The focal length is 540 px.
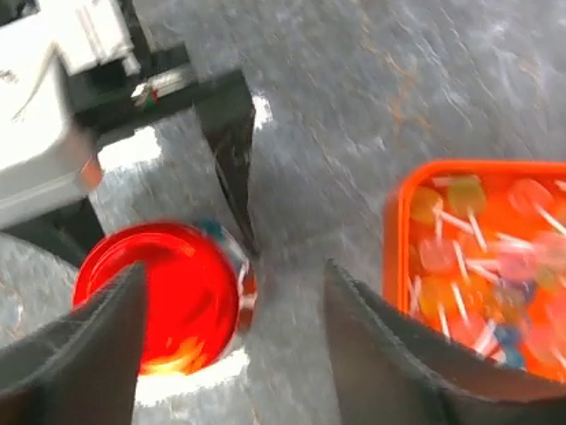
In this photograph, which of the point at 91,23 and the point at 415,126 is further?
the point at 415,126

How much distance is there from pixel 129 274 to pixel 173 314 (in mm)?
67

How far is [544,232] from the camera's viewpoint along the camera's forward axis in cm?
32.1

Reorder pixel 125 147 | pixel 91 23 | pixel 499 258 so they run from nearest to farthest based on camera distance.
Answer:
pixel 91 23
pixel 499 258
pixel 125 147

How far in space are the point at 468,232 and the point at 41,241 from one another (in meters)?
0.234

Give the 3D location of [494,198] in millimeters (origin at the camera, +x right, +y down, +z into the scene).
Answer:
(124, -9, 326)

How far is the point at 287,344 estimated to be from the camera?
33.2cm

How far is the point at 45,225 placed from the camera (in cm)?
21.6

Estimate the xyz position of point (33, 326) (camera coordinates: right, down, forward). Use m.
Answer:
(-0.163, 0.075, 0.338)

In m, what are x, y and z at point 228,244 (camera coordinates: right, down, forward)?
(-0.025, 0.015, 0.242)

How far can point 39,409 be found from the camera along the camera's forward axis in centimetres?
6.2

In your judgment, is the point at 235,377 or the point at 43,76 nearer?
the point at 43,76

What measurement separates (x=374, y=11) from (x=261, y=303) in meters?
0.197

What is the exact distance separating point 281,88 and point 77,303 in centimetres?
19.7

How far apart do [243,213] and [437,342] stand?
0.167m

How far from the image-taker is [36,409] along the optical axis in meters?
0.062

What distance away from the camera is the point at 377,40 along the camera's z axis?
340 mm

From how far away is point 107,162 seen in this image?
34.2cm

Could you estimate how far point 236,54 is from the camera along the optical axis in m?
0.343

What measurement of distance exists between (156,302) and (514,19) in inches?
11.01

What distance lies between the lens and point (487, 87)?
1.104ft

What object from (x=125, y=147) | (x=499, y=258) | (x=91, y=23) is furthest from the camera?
(x=125, y=147)
